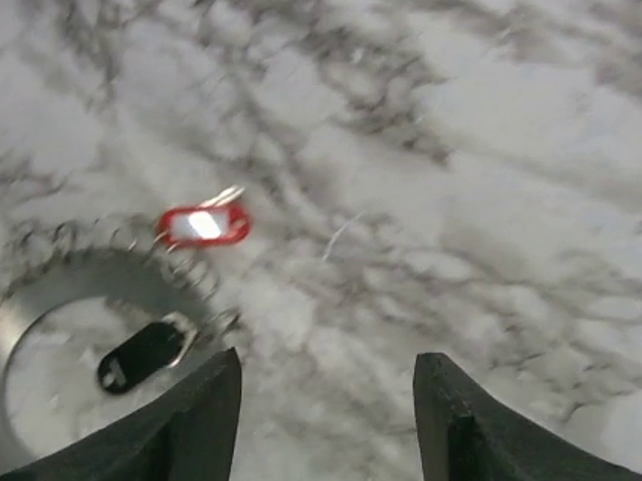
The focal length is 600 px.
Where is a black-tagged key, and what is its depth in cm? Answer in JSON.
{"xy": [156, 347], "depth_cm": 29.4}
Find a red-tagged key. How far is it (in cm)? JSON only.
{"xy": [204, 225], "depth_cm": 31.9}
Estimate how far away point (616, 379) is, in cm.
28.0
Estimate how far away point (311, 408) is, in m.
0.285
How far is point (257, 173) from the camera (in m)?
0.329
